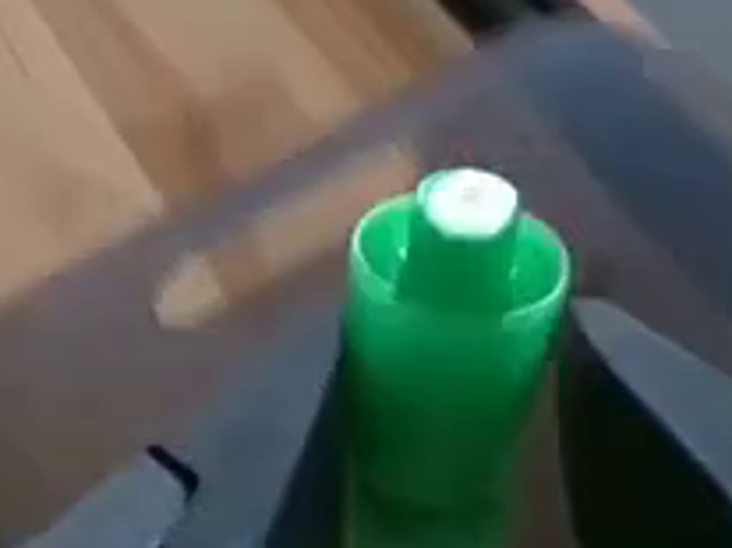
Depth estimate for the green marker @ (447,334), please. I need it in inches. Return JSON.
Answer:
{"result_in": 4}
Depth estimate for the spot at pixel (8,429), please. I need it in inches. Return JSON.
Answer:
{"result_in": 7}
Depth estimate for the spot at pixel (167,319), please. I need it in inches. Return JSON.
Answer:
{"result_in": 8}
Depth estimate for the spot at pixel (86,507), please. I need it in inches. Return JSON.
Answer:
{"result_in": 3}
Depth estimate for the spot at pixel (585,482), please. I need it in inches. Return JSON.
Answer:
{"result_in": 4}
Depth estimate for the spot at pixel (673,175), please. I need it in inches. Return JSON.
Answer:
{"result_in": 9}
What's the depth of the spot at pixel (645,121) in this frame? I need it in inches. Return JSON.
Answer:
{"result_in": 8}
